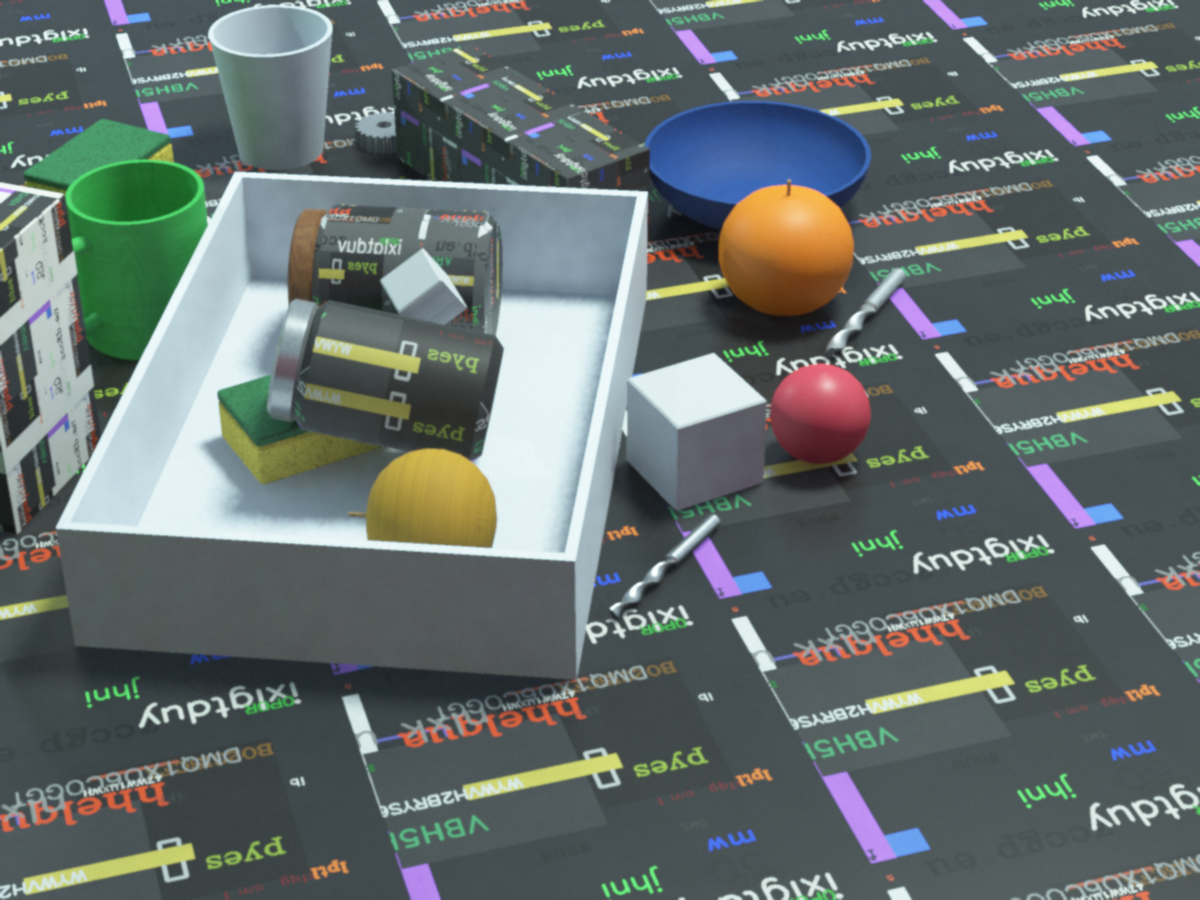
Q: is the camera less than 7 feet away from the ball at column 820, row 414
(yes/no)
A: Yes
Q: So how far away from us is the surface at column 705, row 309 in this picture, in feet?
A: 4.9
Q: Now find how far the surface at column 176, row 143 is from the block at column 695, row 431. Answer in feet.
A: 1.9
Q: Work out how far the box at column 506, row 129 is from the camera's viewpoint. Answer in feet.
A: 5.1
Q: Is the surface at column 1056, row 433 farther from the camera than the surface at column 447, row 598? (yes/no)
A: Yes
